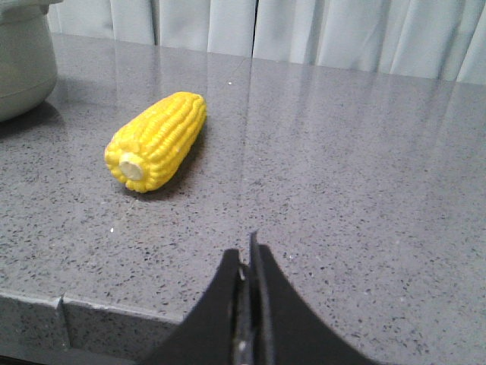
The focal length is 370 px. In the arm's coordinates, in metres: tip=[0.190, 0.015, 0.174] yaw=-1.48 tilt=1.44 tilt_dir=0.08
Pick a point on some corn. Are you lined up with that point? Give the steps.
Corn: pixel (147, 150)
Where the gripper would land if it went straight down: below the image
Error right in the image ≈ -0.067 m
Error up in the image ≈ 0.150 m
Image right, in the arm's axes = (cos(yaw), sin(yaw)) = (cos(-1.48), sin(-1.48)) = (0.091, -0.996)
Image up, in the arm's axes = (-sin(yaw), cos(yaw)) = (0.996, 0.091)
Move = error right × image right + error up × image up = -0.067 × (0.091, -0.996) + 0.150 × (0.996, 0.091) = (0.143, 0.080) m
Target = tip + move = (0.190, 0.015) + (0.143, 0.080) = (0.333, 0.095) m
Distance to move = √(0.143² + 0.080²) = 0.164 m
Lined up (within 0.02 m)? 0.164 ≥ 0.02, so no
